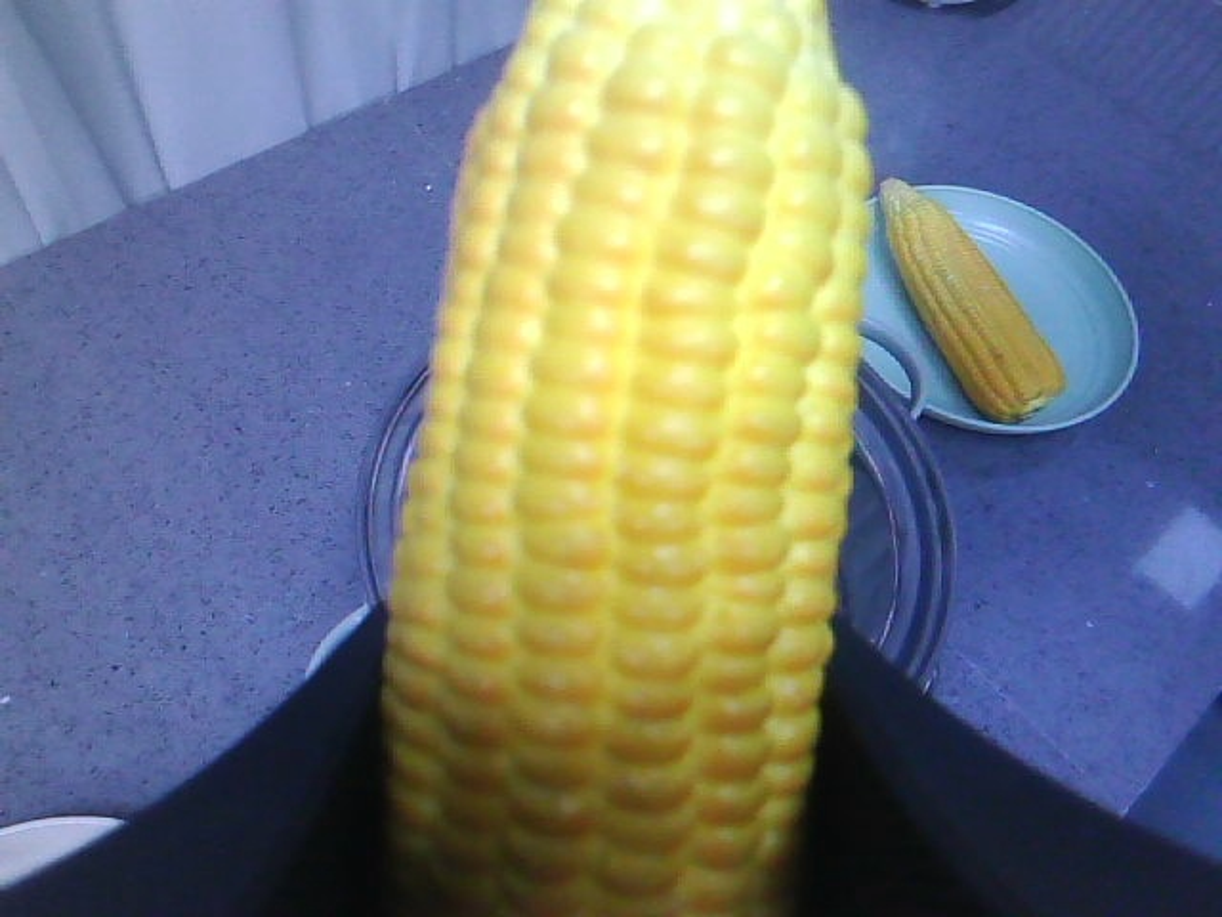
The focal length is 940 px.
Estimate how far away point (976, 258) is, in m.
0.57
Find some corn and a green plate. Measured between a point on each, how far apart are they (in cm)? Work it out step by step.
Corn: pixel (608, 640), depth ~ 8.4 cm
Green plate: pixel (1075, 300), depth ~ 61.7 cm
Difference across the image ~ 32.9 cm
Depth difference = 61.7 - 8.4 = 53.3 cm
Distance = sqrt(difference across the image**2 + depth difference**2) = sqrt(32.9**2 + 53.3**2) = 62.6 cm
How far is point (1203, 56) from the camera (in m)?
0.80
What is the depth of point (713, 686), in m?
0.09
